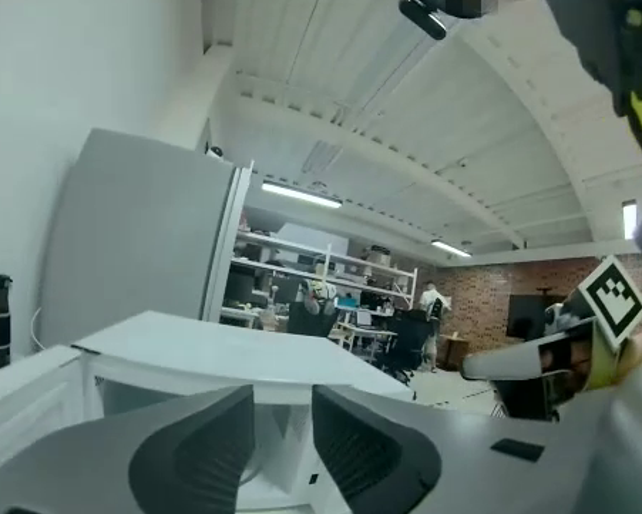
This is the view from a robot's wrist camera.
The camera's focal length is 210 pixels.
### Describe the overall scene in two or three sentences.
This is a tilted wide-angle view of a workshop or lab with a high white ceiling and a brick wall at the back. A white cabinet and a large grey panel stand in front of the gripper's dark fingers, with cluttered shelves and desks beyond. A person in a light top stands in the background, and a black-and-white square marker is visible at the right.

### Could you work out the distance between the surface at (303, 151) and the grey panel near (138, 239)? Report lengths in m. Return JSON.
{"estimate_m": 2.57}

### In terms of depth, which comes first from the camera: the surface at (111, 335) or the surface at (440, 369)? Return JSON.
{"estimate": "surface at (111, 335)"}

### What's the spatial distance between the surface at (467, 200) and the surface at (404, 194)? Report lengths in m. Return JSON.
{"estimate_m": 0.92}

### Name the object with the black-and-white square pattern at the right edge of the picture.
A fiducial marker

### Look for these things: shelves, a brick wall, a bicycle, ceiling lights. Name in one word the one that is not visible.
Bicycle

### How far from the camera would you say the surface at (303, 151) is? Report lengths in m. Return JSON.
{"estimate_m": 2.66}

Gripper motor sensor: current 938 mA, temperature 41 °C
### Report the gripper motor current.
938 mA

